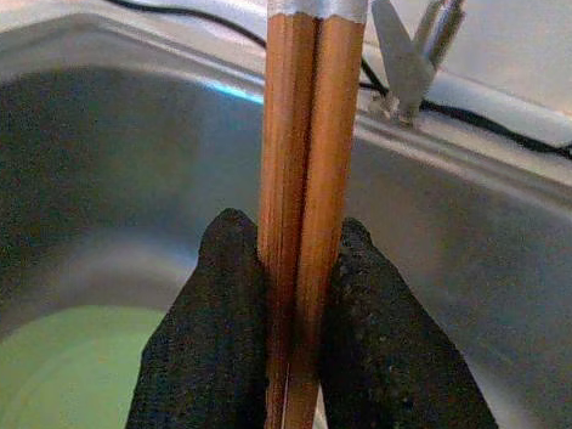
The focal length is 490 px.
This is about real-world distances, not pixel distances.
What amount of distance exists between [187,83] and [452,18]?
0.633 ft

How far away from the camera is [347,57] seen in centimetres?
7.0

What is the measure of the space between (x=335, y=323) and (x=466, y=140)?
1.209ft

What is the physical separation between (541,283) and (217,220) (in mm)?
347

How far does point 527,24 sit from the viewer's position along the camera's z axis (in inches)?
15.55

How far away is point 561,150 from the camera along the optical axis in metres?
0.422

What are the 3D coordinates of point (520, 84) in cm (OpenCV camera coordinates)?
(19.9, -11.1, 42.3)

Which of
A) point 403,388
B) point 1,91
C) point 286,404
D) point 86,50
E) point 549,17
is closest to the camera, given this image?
point 403,388

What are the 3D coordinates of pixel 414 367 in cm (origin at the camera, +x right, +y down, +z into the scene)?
(1.6, 1.9, 6.2)

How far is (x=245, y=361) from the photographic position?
6.1 centimetres

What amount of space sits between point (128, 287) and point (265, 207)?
1.119 ft

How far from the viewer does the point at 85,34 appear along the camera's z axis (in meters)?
0.341

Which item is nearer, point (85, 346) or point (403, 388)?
point (403, 388)

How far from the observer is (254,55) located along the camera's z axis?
1.352ft

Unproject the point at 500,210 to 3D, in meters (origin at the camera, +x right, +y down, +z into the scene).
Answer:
(0.155, -0.003, 0.363)

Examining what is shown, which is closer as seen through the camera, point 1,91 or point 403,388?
point 403,388

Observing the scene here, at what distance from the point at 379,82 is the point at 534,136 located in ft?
0.473

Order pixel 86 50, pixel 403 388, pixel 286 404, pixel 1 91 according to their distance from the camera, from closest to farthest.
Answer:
pixel 403 388
pixel 286 404
pixel 1 91
pixel 86 50

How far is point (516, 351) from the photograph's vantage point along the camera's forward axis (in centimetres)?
39.1

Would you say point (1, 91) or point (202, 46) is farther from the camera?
point (202, 46)

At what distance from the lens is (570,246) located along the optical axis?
0.357m

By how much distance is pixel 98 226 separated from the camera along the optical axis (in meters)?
0.375
